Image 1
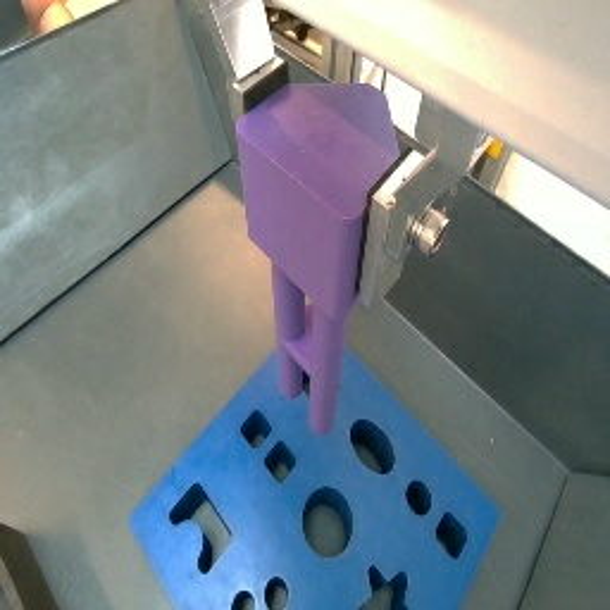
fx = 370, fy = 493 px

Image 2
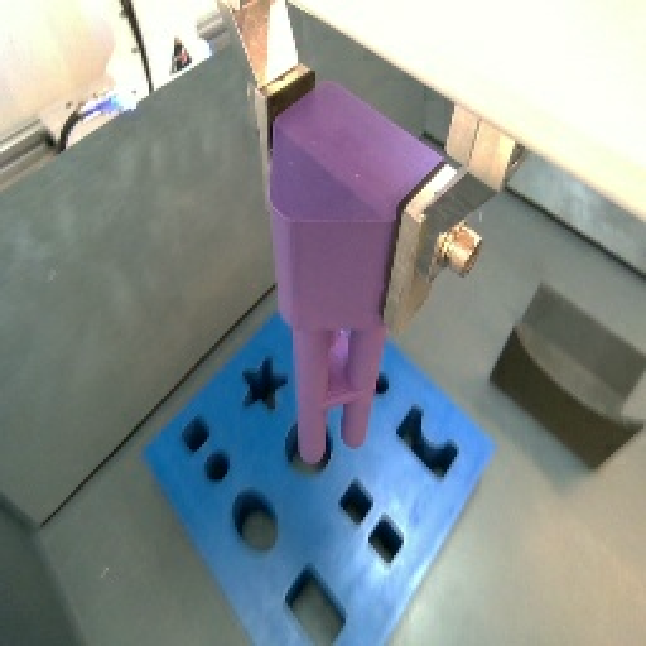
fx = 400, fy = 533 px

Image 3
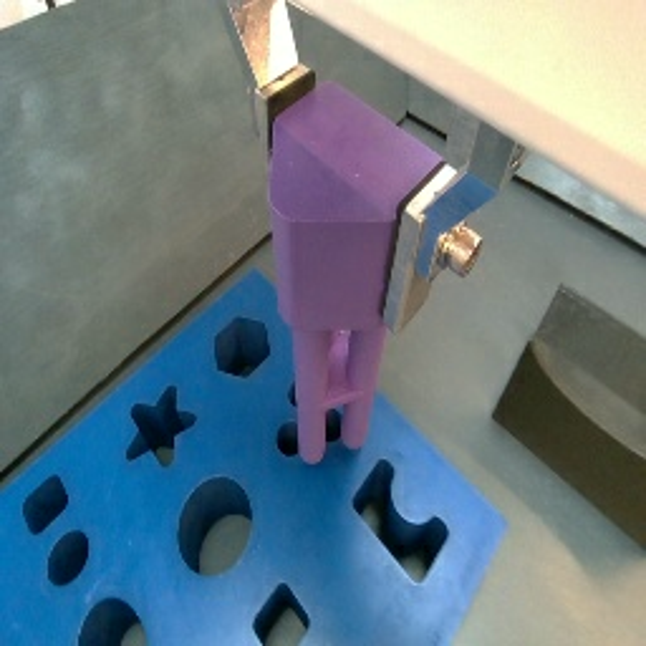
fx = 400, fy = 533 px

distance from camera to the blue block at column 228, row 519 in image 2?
I'd estimate 33.5 centimetres.
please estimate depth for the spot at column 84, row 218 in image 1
48.6 centimetres.
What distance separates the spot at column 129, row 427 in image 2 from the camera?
41.7 centimetres.
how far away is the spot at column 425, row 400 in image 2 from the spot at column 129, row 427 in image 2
Best guess: 30.6 centimetres.
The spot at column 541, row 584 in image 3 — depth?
I'd say 26.1 centimetres.
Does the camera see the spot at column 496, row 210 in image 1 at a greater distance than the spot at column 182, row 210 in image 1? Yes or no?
No
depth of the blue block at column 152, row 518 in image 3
It's about 23.4 centimetres away.
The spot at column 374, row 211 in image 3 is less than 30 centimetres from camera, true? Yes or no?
Yes
